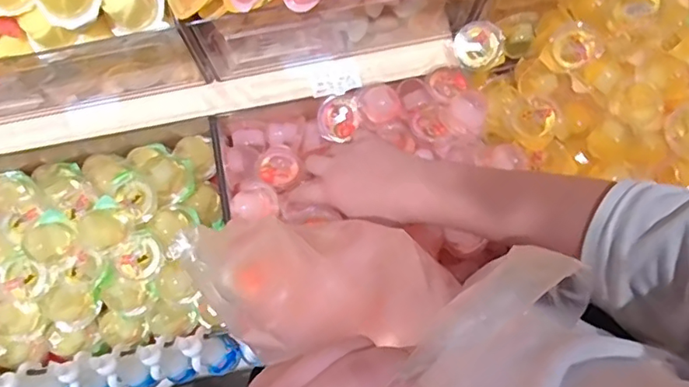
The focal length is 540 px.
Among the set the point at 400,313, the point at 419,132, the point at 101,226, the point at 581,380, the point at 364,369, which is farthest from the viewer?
the point at 419,132

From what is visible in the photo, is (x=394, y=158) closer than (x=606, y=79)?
Yes

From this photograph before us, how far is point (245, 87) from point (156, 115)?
0.361 ft

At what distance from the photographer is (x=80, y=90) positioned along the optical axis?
24.12 inches

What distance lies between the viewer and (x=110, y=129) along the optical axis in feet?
2.12

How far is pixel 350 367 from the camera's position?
21.1 cm

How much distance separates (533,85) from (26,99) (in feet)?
1.84

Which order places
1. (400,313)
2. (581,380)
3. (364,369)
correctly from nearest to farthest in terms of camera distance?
(364,369) < (581,380) < (400,313)

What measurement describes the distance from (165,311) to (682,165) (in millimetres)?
586

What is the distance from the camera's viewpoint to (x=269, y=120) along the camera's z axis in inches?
26.79

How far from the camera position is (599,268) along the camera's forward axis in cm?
40.5

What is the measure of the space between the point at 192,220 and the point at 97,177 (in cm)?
11.3

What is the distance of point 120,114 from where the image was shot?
0.65 meters

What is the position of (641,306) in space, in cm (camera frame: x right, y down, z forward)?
(22.1, 8.4, 40.5)

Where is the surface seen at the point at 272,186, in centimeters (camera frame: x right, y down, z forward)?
(-8.5, -0.9, 64.1)

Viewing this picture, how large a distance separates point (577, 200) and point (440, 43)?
0.31 metres

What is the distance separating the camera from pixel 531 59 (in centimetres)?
64.7

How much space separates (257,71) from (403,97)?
17.4cm

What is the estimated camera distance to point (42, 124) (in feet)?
2.09

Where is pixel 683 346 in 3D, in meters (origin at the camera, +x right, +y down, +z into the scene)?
(0.248, 0.112, 0.398)

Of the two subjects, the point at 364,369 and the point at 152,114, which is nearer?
the point at 364,369

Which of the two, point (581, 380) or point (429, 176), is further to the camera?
point (429, 176)

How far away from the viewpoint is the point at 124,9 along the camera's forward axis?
49.8cm
